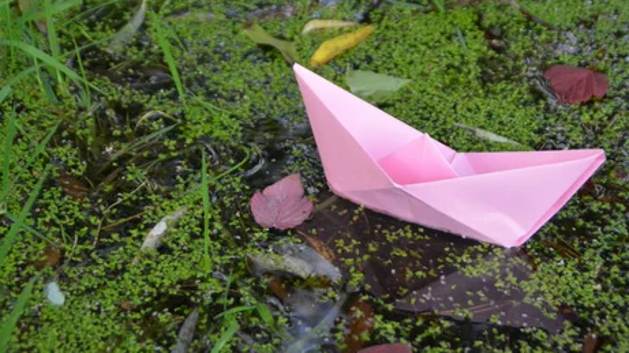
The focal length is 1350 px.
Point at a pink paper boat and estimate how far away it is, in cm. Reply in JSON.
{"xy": [437, 171], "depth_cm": 82.7}
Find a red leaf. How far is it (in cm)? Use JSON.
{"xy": [281, 205], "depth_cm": 85.7}
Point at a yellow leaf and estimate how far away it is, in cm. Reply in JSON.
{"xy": [340, 45], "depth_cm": 97.2}
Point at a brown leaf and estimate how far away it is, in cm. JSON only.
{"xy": [576, 83], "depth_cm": 93.5}
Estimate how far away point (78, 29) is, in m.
0.99
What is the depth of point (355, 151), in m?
0.81
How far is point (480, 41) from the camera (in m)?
0.98
